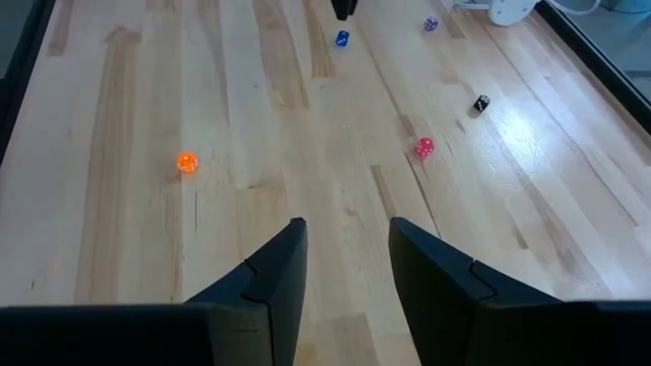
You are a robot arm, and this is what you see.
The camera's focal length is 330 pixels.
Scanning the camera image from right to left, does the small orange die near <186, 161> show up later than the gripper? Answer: yes
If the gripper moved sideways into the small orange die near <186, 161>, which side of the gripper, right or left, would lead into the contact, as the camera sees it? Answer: left
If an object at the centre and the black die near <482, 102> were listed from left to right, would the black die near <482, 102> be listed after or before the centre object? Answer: after
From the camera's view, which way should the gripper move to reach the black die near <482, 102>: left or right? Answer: right
